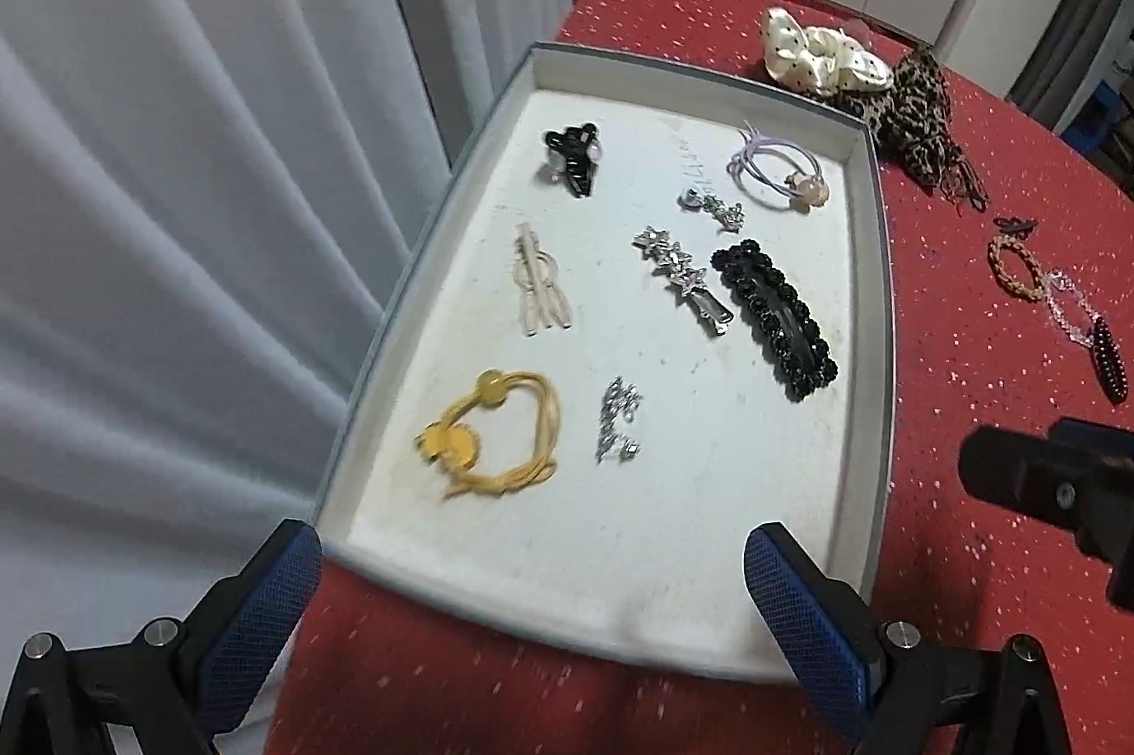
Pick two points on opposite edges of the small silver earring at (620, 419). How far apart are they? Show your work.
Actual span ≈ 3.3 cm
Endpoints: (616, 458), (625, 382)
Span in the image = √((625 − 616)² + (458 − 382)²) = 77 px
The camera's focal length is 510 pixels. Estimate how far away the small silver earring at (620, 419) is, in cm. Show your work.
Depth = focal length × actual span ÷ span in the image = 510 × 3.3 ÷ 77 = 21.9 cm
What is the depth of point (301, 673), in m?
0.186
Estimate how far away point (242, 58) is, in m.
0.241
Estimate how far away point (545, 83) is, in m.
0.280
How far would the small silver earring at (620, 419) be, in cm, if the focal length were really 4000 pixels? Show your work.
Depth = focal length × actual span ÷ span in the image = 4000 × 3.3 ÷ 77 = 171.4 cm
